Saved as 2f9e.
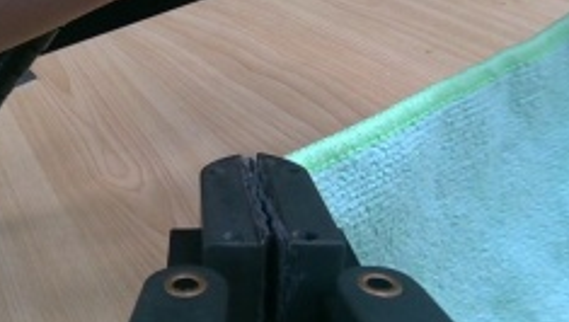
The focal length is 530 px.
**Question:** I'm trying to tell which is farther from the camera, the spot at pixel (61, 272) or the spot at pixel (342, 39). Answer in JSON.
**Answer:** {"value": "spot at pixel (342, 39)"}

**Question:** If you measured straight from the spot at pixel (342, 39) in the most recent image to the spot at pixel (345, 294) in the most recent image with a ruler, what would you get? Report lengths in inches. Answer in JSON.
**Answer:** {"value_in": 12.7}

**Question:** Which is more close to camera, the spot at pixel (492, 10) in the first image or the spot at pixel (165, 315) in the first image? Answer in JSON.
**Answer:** {"value": "spot at pixel (165, 315) in the first image"}

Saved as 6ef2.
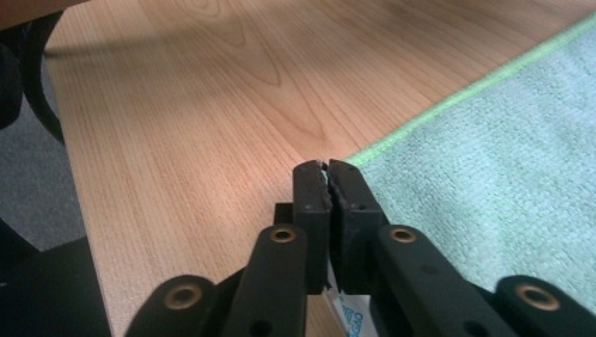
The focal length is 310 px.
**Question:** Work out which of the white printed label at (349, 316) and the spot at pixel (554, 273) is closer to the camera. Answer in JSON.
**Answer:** {"value": "white printed label at (349, 316)"}

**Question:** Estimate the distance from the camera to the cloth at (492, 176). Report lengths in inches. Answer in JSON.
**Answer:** {"value_in": 4.7}

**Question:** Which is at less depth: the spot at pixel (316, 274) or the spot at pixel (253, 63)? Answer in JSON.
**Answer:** {"value": "spot at pixel (316, 274)"}

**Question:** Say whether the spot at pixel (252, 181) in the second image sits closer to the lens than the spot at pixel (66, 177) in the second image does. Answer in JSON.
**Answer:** {"value": true}

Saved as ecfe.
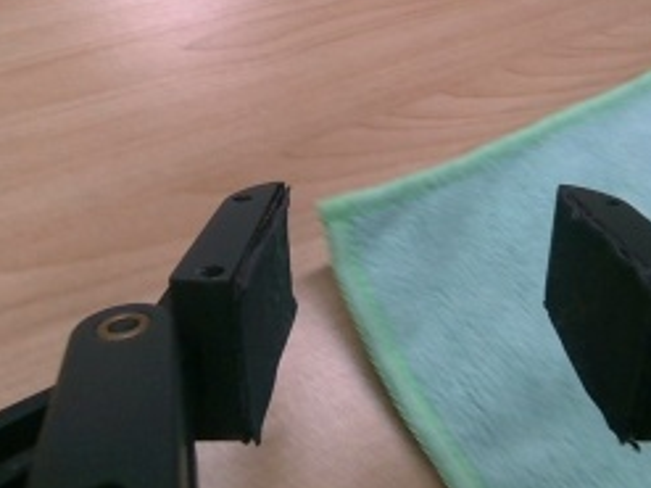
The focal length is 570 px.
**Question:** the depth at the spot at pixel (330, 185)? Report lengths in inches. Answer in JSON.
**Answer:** {"value_in": 6.9}

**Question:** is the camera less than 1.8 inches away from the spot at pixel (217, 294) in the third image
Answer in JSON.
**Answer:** {"value": false}

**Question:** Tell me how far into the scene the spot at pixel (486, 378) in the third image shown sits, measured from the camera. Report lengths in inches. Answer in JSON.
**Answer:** {"value_in": 5.8}

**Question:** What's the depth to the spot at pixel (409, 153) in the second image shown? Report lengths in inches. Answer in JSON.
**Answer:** {"value_in": 5.0}

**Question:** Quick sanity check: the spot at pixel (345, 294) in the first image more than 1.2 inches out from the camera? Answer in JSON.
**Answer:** {"value": true}

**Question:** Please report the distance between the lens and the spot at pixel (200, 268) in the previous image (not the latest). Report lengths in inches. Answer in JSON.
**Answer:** {"value_in": 4.1}

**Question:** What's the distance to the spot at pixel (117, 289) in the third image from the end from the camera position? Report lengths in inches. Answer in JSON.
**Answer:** {"value_in": 8.3}

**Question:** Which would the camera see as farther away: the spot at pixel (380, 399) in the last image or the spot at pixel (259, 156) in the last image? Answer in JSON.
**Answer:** {"value": "spot at pixel (259, 156) in the last image"}

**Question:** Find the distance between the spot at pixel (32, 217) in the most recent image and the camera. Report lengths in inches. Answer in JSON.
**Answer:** {"value_in": 6.4}

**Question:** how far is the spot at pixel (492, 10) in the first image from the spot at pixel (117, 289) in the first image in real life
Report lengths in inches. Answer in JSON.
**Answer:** {"value_in": 12.8}

